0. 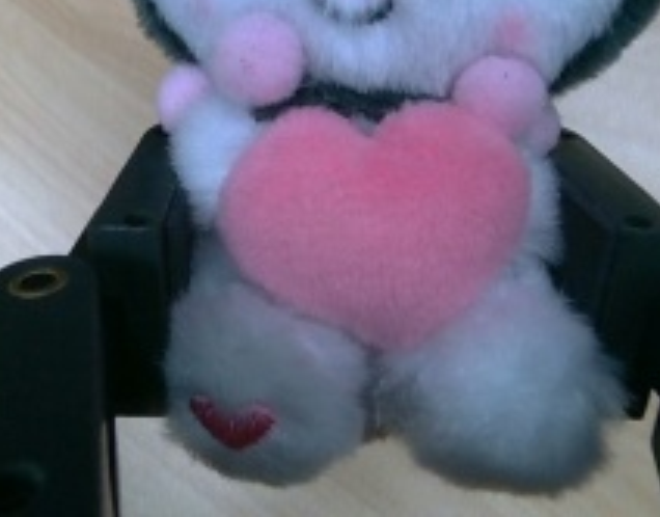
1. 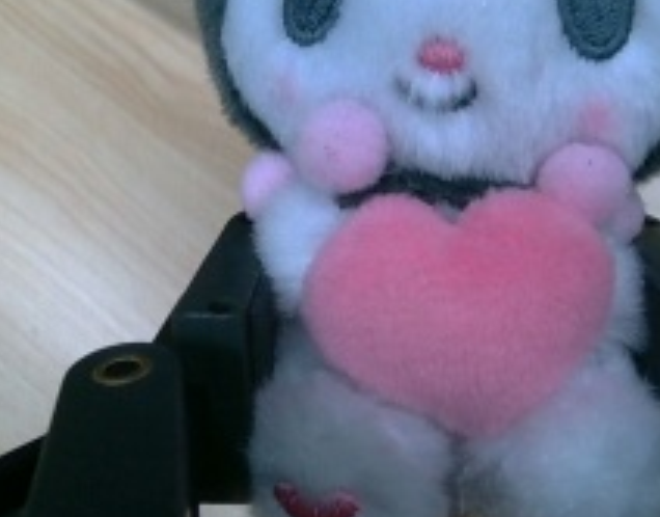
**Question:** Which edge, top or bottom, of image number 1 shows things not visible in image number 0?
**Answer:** top

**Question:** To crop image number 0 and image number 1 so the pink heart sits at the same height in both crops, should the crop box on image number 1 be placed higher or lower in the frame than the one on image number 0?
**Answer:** lower

